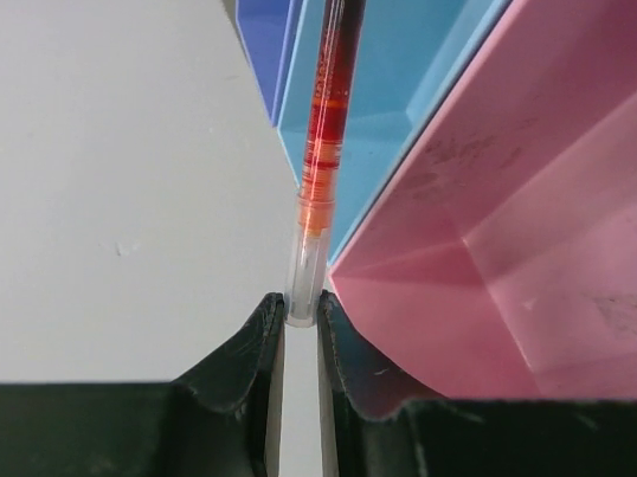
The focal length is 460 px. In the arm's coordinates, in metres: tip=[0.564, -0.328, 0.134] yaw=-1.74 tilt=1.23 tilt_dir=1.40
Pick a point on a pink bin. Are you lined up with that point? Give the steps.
Pink bin: pixel (507, 266)
Where the gripper would land if lowered straight down: (549, 231)
Error right in the image ≈ -0.007 m
Error up in the image ≈ -0.029 m
Image right, in the arm's axes = (cos(yaw), sin(yaw)) = (cos(-1.74), sin(-1.74)) = (-0.168, -0.986)
Image up, in the arm's axes = (-sin(yaw), cos(yaw)) = (0.986, -0.168)
Move = error right · image right + error up · image up = -0.007 · (-0.168, -0.986) + (-0.029) · (0.986, -0.168) = (-0.027, 0.012) m
Target = tip + move = (0.564, -0.328) + (-0.027, 0.012) = (0.537, -0.316) m
Length of the move = √((-0.027)² + 0.012²) = 0.030 m
Lined up (within 0.02 m)? 0.030 ≥ 0.02, so no
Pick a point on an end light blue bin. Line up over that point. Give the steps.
End light blue bin: pixel (430, 14)
Where the gripper would land if lowered straight down: (549, 231)
Error right in the image ≈ -0.082 m
Error up in the image ≈ 0.047 m
Image right, in the arm's axes = (cos(yaw), sin(yaw)) = (cos(-1.74), sin(-1.74)) = (-0.168, -0.986)
Image up, in the arm's axes = (-sin(yaw), cos(yaw)) = (0.986, -0.168)
Move = error right · image right + error up · image up = -0.082 · (-0.168, -0.986) + 0.047 · (0.986, -0.168) = (0.060, 0.073) m
Target = tip + move = (0.564, -0.328) + (0.060, 0.073) = (0.624, -0.255) m
Length of the move = √(0.060² + 0.073²) = 0.094 m
Already lined up (within 0.02 m)? 0.094 ≥ 0.02, so no
